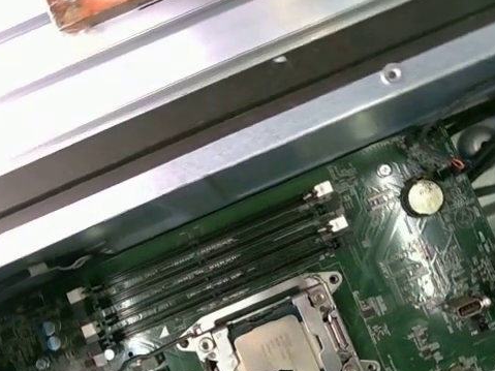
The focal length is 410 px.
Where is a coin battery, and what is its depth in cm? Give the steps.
Position in the image: (424, 195)
Opposite edges: (400, 196), (444, 196)
Span in pixels = 444 - 400 = 44 px
Real span ≈ 2.4 cm
Depth = focal length * real span / span in pixels = 410 * 2.4 / 44 = 22.4 cm
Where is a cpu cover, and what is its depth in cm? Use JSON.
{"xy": [328, 332], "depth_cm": 23.0}
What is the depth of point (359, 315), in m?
0.237
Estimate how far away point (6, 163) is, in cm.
26.7
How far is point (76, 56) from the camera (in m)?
0.265
